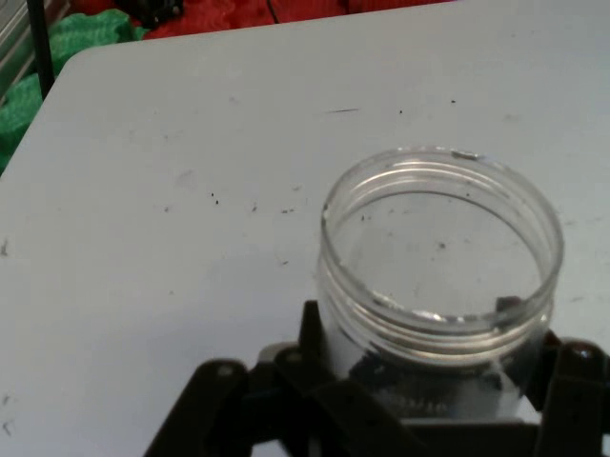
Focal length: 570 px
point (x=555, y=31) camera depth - 21.0 in
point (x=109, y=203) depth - 18.1 in
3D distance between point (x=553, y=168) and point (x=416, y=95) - 5.4 in
